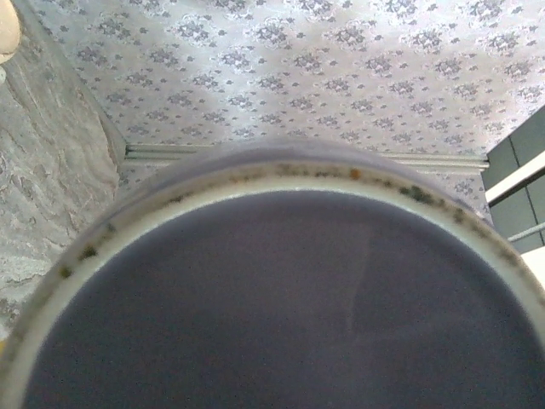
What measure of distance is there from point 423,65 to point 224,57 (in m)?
0.36

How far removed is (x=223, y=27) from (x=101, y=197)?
1.411 ft

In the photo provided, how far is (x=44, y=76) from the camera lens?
0.52m

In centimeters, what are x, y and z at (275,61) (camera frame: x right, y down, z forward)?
(-0.2, -26.1, 60.7)

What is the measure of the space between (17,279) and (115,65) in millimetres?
400

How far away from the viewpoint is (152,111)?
742 mm

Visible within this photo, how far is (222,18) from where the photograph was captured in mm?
524

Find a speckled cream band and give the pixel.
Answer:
[255, 182]

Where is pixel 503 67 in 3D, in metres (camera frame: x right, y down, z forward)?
(0.417, -0.252, 0.606)

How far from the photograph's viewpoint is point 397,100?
696 mm

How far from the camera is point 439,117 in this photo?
29.35 inches

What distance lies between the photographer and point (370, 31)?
54.1cm

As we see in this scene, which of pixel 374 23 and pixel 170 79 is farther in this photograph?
pixel 170 79

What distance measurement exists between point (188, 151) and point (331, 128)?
0.37 m

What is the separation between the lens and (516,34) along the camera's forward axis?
1.778 ft

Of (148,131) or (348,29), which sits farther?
(148,131)

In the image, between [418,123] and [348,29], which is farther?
[418,123]

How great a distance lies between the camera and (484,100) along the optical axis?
691 millimetres
